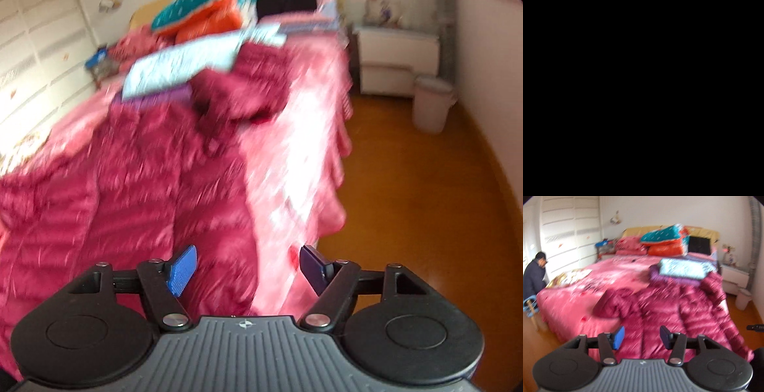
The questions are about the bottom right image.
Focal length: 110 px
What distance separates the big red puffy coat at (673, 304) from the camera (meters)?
0.491 m

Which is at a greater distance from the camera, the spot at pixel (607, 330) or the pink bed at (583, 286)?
The pink bed at (583, 286)

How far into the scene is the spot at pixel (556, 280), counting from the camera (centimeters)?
77.6 cm

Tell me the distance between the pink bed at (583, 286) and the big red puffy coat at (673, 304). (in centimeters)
68.3 cm

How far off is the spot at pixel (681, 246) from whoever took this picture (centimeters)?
130.0 cm

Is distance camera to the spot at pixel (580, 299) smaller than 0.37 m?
No

